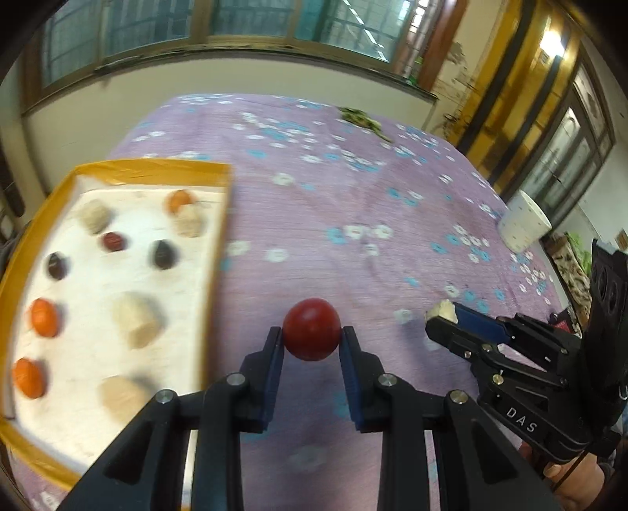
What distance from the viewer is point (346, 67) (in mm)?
902

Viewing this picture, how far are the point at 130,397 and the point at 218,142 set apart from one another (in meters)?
0.37

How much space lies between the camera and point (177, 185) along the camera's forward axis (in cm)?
24.2

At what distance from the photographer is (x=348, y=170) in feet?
1.15

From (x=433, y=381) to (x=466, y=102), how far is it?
1.71 m

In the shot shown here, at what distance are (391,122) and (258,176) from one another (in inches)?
20.94

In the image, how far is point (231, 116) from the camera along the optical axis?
0.38m

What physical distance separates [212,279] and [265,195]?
0.14 m

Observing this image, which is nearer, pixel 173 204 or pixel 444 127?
pixel 173 204

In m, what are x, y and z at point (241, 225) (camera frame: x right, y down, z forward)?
(-0.071, -0.047, 0.242)

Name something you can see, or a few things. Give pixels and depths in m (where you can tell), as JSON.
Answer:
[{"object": "pale chunk", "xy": [442, 311], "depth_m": 0.152}, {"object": "white dotted cup", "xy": [524, 222]}, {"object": "round red fruit", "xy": [312, 329], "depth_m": 0.107}, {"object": "yellow-rimmed tray", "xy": [216, 251]}, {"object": "purple flowered cloth", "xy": [353, 189], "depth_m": 0.319}]

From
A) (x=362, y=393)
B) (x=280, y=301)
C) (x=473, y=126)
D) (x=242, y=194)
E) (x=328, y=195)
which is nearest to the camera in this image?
(x=362, y=393)

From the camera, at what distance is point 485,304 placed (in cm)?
25.7

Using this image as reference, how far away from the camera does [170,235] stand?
21.1cm

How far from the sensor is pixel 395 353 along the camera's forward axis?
19.5 centimetres

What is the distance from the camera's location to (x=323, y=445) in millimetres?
141

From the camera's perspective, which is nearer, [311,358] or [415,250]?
[311,358]

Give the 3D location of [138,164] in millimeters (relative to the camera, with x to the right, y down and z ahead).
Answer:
(-201, -124, 210)
